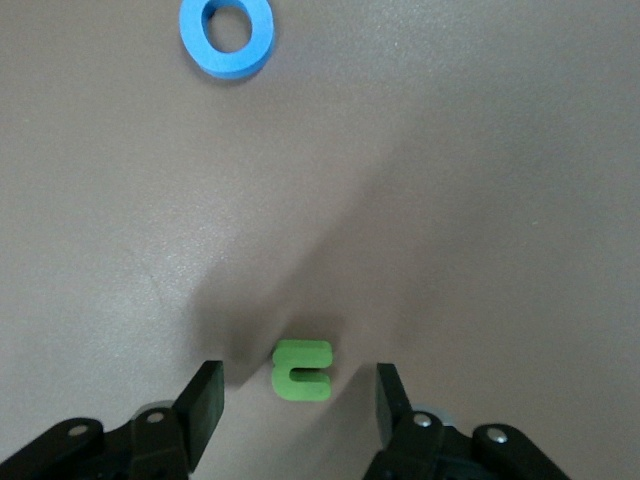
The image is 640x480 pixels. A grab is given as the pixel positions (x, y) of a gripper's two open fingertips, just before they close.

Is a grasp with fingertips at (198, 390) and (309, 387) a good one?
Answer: No

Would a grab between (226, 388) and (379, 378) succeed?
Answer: Yes

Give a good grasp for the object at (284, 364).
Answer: [[246, 367], [358, 367]]

